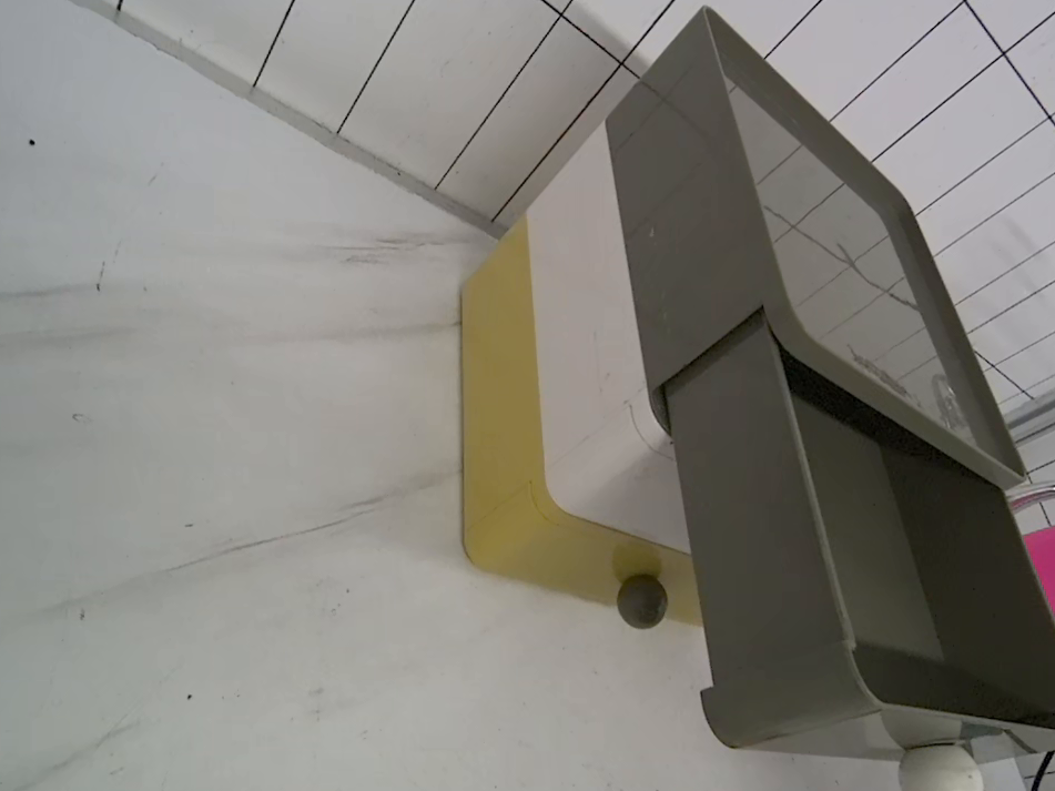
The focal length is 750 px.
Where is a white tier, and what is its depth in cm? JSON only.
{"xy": [588, 368], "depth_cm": 34.7}
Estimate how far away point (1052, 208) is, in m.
0.609
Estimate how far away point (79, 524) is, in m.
0.286
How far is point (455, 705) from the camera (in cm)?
36.3
